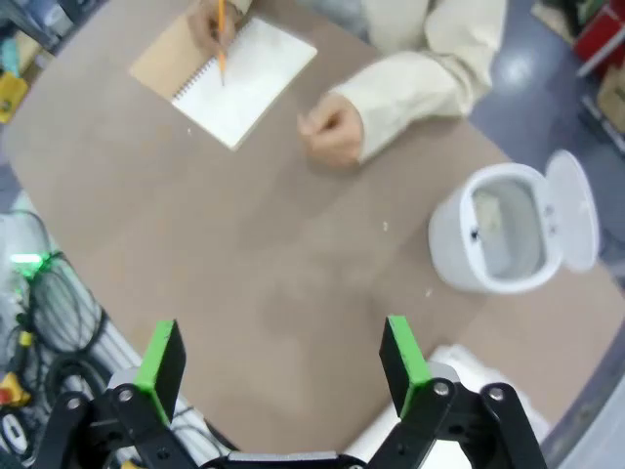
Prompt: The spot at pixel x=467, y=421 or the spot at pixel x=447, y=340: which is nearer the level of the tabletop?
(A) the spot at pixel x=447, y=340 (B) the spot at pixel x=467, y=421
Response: A

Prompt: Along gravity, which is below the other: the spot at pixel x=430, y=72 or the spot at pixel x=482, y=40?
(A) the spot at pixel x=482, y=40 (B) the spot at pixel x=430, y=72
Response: B

